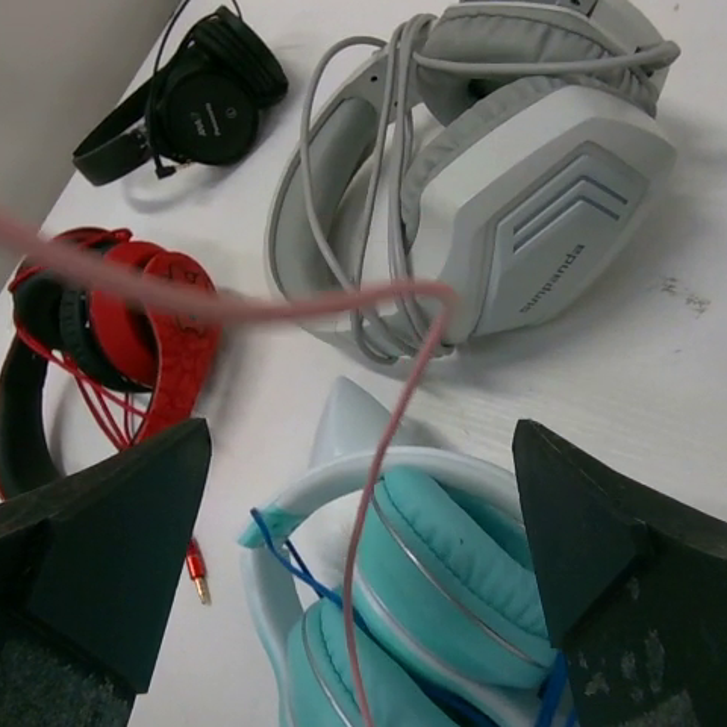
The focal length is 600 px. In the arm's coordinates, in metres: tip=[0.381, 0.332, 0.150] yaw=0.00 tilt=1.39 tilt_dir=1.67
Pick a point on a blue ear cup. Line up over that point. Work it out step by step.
Blue ear cup: at (477, 621)
Going straight down, the gripper lands at: (453, 495)
Offset right in the picture ≈ 0.006 m
Offset up in the picture ≈ -0.039 m
Picture right, in the arm's axes = (cos(yaw), sin(yaw)) = (cos(0.00), sin(0.00)) = (1.000, 0.000)
Picture up, in the arm's axes = (-sin(yaw), cos(yaw)) = (0.000, 1.000)
Move = offset right × picture right + offset up × picture up = 0.006 × (1.000, 0.000) + (-0.039) × (0.000, 1.000) = (0.006, -0.039) m
Goal = tip + move = (0.381, 0.332) + (0.006, -0.039) = (0.387, 0.293) m
Length of the move = √(0.006² + (-0.039)²) = 0.039 m
Lined up already (within 0.02 m)? 0.039 ≥ 0.02, so no
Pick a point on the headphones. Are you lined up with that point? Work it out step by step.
Headphones: at (202, 105)
Going straight down, the gripper lands at: (453, 495)
Offset right in the picture ≈ -0.171 m
Offset up in the picture ≈ 0.292 m
Picture right, in the arm's axes = (cos(yaw), sin(yaw)) = (cos(0.00), sin(0.00)) = (1.000, 0.000)
Picture up, in the arm's axes = (-sin(yaw), cos(yaw)) = (0.000, 1.000)
Move = offset right × picture right + offset up × picture up = -0.171 × (1.000, 0.000) + 0.292 × (0.000, 1.000) = (-0.171, 0.292) m
Goal = tip + move = (0.381, 0.332) + (-0.171, 0.292) = (0.210, 0.624) m
Length of the move = √((-0.171)² + 0.292²) = 0.338 m
Lined up (within 0.02 m)? 0.338 ≥ 0.02, so no
